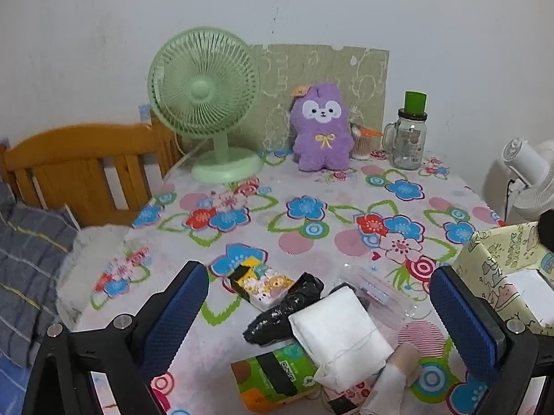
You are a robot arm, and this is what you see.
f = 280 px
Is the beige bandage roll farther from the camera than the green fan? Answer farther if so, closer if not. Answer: closer
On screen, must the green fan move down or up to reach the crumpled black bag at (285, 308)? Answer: down
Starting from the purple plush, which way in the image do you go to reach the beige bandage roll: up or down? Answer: down
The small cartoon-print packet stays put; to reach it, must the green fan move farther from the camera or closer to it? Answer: closer
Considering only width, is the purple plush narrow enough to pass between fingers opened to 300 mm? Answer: yes
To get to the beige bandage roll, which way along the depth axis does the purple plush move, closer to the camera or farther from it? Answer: closer
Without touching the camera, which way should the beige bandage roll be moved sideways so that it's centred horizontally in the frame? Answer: left
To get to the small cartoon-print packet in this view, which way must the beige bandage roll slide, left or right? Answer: left
